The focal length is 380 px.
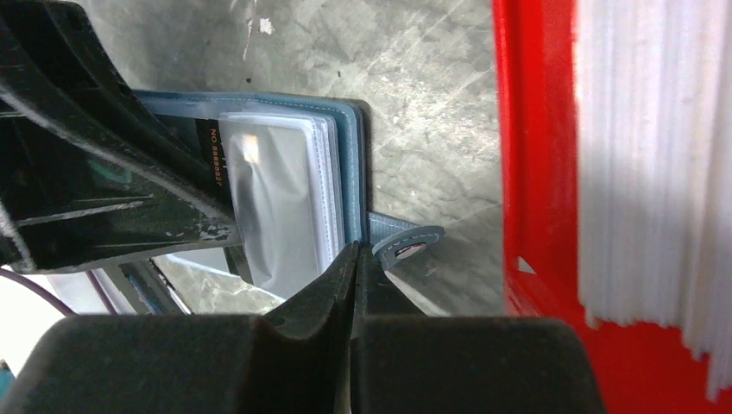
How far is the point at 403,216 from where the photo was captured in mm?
137

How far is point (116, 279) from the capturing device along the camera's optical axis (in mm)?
408

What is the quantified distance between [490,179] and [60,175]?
0.161 m

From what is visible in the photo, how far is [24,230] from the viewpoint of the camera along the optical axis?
0.141 m

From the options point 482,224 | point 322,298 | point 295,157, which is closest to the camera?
point 322,298

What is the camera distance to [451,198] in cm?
12.2

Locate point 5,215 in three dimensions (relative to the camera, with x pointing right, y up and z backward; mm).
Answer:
(-134, -4, -135)

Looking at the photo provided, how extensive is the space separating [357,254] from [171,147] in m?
0.099

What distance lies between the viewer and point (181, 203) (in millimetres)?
158

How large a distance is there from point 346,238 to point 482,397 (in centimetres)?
12.1

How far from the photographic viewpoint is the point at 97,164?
14.6 centimetres

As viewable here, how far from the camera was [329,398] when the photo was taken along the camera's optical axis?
0.062 m

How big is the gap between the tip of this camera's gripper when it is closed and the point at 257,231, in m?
0.051

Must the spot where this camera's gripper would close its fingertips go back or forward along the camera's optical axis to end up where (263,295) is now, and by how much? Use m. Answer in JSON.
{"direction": "forward", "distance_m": 0.075}

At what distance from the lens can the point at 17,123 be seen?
0.135 m

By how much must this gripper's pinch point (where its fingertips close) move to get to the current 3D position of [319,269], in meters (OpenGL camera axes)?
(-0.016, -0.008, -0.007)

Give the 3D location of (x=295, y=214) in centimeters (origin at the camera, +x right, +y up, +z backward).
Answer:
(-3.1, -0.4, -15.1)

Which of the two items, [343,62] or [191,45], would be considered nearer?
[343,62]

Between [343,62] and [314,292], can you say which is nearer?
[314,292]

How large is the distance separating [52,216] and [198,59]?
0.303ft

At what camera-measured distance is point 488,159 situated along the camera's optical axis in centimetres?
11.0

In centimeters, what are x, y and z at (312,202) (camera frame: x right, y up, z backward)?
(-2.3, 0.1, -14.3)

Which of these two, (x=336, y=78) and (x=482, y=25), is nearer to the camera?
(x=482, y=25)

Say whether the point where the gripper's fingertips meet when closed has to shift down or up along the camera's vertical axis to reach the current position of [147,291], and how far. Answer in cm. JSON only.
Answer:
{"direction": "down", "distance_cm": 6.7}

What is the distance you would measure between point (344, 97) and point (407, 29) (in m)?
0.034

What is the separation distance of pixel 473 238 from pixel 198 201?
0.111m

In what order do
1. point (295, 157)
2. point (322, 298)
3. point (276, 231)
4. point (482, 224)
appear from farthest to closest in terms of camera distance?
1. point (276, 231)
2. point (295, 157)
3. point (482, 224)
4. point (322, 298)
